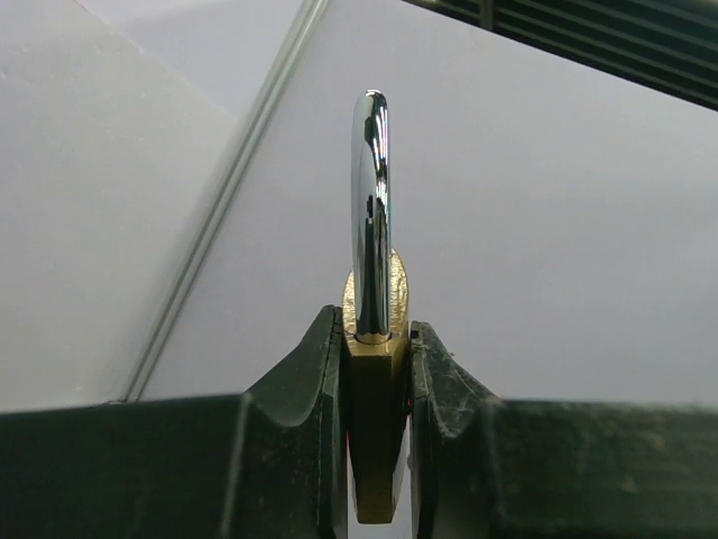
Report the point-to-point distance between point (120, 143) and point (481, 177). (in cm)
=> 57.8 centimeters
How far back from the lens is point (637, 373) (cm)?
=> 76.3 centimeters
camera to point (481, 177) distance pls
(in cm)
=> 85.5 centimeters
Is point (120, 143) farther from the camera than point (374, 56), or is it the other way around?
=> point (374, 56)
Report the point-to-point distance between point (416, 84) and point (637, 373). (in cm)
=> 63.9 centimeters
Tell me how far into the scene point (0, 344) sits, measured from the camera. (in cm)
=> 68.5 centimeters
